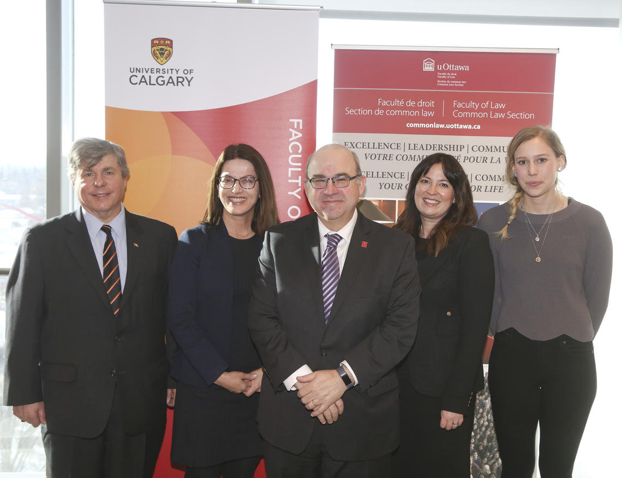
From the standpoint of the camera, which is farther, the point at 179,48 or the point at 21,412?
the point at 179,48

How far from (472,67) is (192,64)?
1.98 metres

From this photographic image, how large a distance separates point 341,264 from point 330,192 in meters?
0.31

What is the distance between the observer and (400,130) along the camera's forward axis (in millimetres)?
3373

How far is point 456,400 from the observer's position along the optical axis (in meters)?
2.09

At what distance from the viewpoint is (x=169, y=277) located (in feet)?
7.49

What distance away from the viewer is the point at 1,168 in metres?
3.64

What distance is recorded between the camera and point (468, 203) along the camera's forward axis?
230 cm

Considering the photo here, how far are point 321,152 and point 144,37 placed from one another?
1.84 meters

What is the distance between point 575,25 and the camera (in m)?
3.72

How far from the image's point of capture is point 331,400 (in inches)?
71.2

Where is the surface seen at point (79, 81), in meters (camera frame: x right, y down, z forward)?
(-1.84, -1.25, 3.68)

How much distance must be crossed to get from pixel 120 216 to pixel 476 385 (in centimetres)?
192

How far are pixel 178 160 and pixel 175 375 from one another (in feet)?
4.94

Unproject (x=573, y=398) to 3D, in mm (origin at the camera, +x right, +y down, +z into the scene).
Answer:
(1282, 780, 2258)

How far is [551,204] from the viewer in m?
2.44

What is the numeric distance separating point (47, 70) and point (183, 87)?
4.15 feet

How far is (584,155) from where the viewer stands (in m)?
3.72

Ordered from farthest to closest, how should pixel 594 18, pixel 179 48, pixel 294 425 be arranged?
1. pixel 594 18
2. pixel 179 48
3. pixel 294 425

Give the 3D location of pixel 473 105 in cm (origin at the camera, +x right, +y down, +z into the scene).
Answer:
(118, -97, 335)

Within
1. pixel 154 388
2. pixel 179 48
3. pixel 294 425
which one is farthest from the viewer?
pixel 179 48

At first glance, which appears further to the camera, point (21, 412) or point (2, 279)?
point (2, 279)

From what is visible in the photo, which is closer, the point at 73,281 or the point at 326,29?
the point at 73,281
